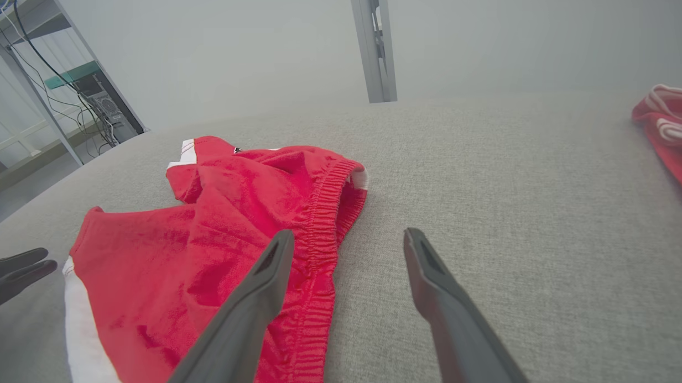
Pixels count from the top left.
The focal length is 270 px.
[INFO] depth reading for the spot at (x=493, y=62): 531 mm.
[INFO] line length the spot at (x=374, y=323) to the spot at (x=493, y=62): 585 mm.
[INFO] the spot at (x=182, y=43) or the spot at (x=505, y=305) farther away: The spot at (x=182, y=43).
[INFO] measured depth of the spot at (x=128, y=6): 716 mm.
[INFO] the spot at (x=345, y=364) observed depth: 129 mm.
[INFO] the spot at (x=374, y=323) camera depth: 139 mm.
